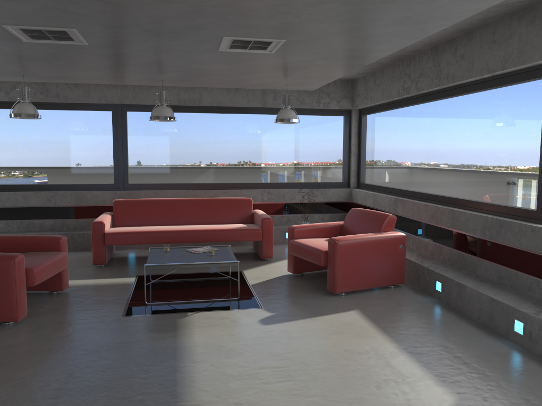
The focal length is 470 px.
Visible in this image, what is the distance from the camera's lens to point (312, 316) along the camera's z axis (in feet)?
15.4

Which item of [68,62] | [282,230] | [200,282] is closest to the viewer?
[68,62]

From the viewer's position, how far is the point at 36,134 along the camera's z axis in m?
7.93

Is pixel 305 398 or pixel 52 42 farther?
pixel 52 42

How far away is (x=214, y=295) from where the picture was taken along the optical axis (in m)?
5.37

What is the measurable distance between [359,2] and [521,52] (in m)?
2.20

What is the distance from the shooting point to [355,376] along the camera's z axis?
11.2ft

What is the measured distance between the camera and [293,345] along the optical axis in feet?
13.0

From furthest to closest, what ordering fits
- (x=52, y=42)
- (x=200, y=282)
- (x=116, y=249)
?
(x=116, y=249)
(x=200, y=282)
(x=52, y=42)

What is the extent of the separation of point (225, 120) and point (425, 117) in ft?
11.7

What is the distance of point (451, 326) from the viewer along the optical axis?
14.5 feet

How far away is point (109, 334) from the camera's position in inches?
165

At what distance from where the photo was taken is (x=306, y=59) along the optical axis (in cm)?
510

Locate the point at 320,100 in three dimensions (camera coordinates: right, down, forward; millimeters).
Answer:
(913, -1890, 8663)

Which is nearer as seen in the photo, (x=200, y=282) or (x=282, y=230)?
(x=200, y=282)

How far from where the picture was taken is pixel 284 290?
558 centimetres

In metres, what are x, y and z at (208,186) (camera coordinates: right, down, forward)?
(-1.14, -0.29, 8.52)

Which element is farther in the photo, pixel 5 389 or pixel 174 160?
pixel 174 160

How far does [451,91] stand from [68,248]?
248 inches

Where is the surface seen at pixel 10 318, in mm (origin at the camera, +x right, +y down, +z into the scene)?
(-2421, 1076, 4368)

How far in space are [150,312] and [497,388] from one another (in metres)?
3.20

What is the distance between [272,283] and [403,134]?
10.5ft

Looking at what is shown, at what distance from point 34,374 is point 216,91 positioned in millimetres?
5876
